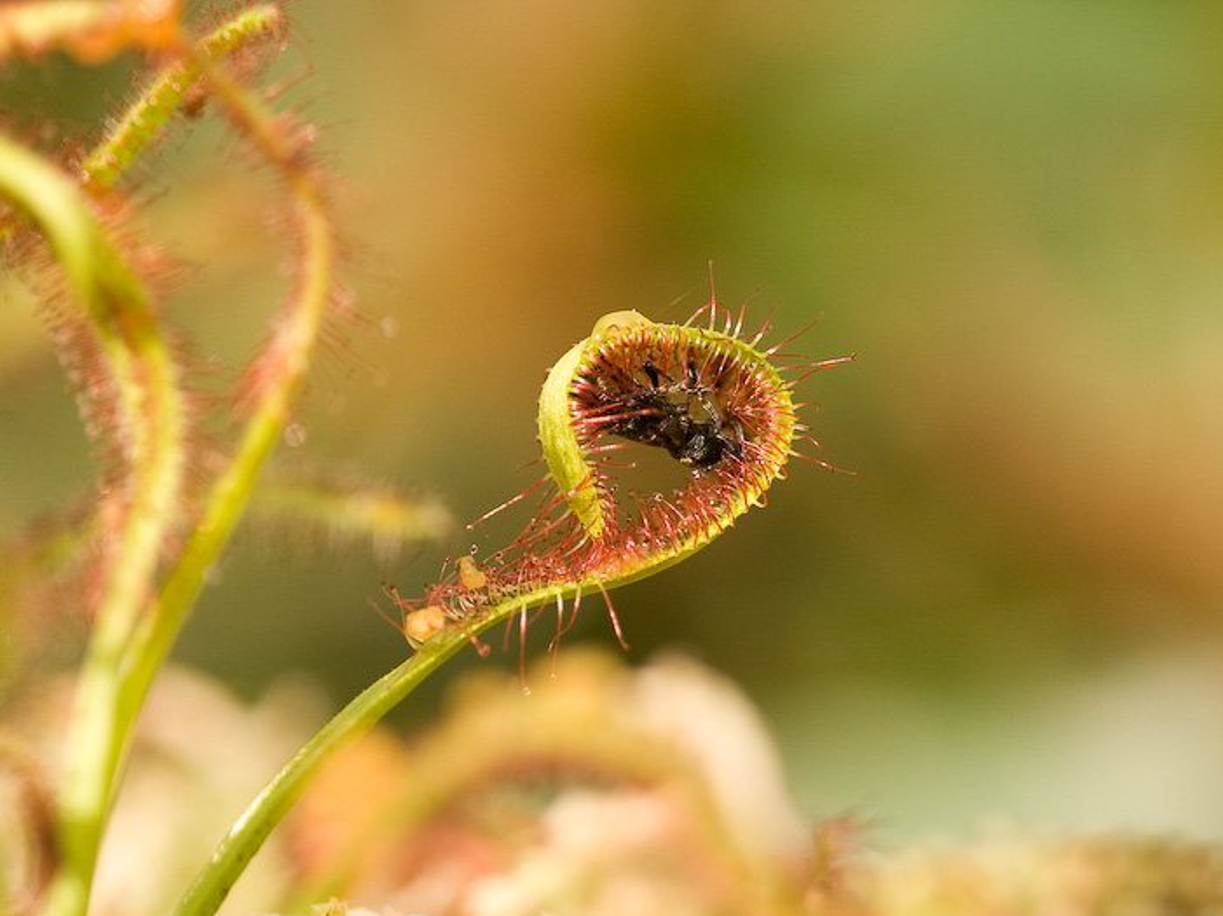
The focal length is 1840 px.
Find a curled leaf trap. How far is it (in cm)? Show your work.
Location: (585, 484)
Opposite edges: (417, 644), (791, 337)
Apparent size = √((791 − 417)² + (644 − 337)²) = 484 px
Real size ≈ 1.8 cm
Depth = focal length × real size / apparent size = 1840 × 1.8 / 484 = 6.8 cm
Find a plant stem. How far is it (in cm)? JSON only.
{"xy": [292, 794], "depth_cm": 7.0}
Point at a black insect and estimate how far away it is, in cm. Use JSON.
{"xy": [677, 419], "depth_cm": 6.9}
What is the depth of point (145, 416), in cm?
6.5
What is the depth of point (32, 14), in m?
0.06
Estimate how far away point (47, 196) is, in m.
0.06
